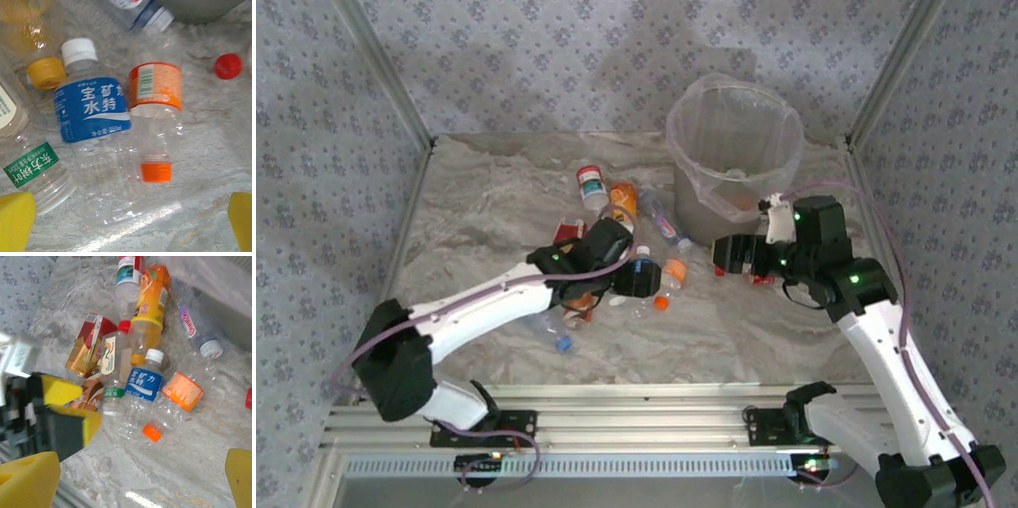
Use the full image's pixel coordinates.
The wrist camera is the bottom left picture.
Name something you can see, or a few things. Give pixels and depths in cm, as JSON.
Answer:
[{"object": "red carton", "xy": [84, 342], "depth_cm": 44.3}, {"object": "orange juice bottle", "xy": [150, 303], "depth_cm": 38.0}, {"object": "orange-label bottle", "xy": [181, 391], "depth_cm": 29.7}, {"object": "blue-label bottle", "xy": [145, 385], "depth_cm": 33.2}]

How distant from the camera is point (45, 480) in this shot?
0.084m

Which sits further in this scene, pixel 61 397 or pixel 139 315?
pixel 139 315

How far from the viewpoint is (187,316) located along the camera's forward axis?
13.01 inches

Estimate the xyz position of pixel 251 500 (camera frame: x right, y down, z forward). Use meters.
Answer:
(0.045, 0.043, 0.070)

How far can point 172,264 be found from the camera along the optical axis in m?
0.153

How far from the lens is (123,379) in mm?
393

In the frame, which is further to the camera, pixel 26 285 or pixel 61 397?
pixel 26 285

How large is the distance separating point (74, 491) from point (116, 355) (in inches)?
11.52

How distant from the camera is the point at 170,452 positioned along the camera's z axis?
0.336m

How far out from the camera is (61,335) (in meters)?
0.623

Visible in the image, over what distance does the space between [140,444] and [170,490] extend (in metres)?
0.090

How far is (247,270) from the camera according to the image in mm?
114

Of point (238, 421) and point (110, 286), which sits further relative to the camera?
point (110, 286)

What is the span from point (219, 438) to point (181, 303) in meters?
0.232

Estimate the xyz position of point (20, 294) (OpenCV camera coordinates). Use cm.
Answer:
(-38.3, -32.1, 77.0)

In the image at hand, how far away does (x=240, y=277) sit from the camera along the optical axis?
0.394 feet

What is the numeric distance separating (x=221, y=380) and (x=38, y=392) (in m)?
0.278
